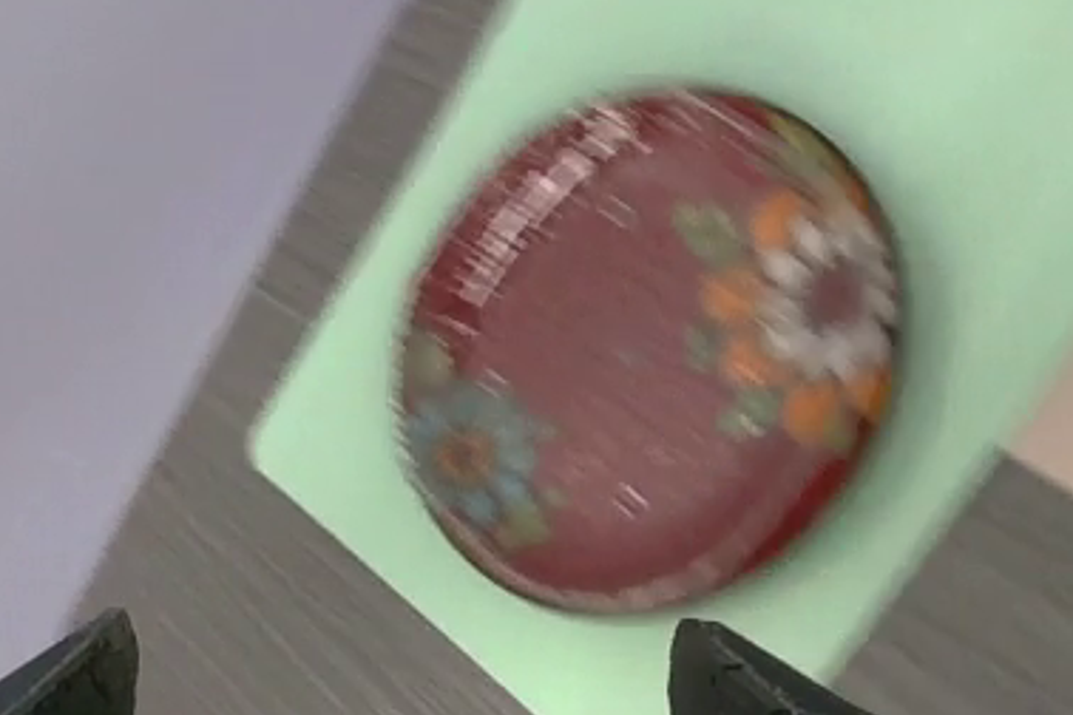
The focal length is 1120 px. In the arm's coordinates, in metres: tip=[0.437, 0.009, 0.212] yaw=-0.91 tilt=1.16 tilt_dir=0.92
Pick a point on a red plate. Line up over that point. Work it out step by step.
Red plate: pixel (648, 347)
Going straight down, the gripper lands at: (766, 699)
Gap right in the picture ≈ -0.025 m
Gap up in the picture ≈ 0.104 m
Picture right, in the arm's axes = (cos(yaw), sin(yaw)) = (cos(-0.91), sin(-0.91)) = (0.614, -0.790)
Picture up, in the arm's axes = (-sin(yaw), cos(yaw)) = (0.790, 0.614)
Move = gap right × picture right + gap up × picture up = -0.025 × (0.614, -0.790) + 0.104 × (0.790, 0.614) = (0.067, 0.084) m
Goal = tip + move = (0.437, 0.009) + (0.067, 0.084) = (0.504, 0.093) m
Length of the move = √(0.067² + 0.084²) = 0.107 m
Lined up before moving (within 0.02 m)? 0.107 ≥ 0.02, so no
